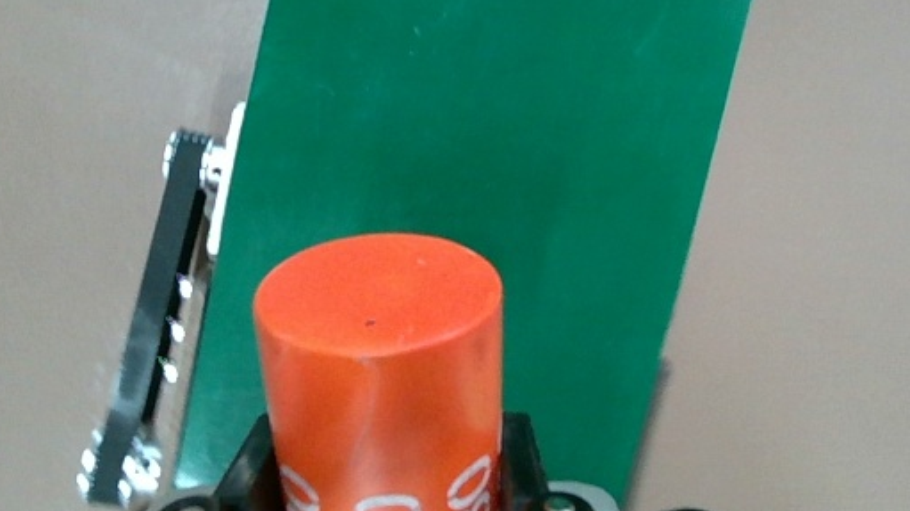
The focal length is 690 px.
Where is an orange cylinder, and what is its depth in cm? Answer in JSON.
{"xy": [380, 328], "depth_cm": 11.4}
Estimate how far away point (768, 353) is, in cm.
31.6
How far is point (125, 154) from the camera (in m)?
0.273
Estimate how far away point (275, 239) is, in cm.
21.4
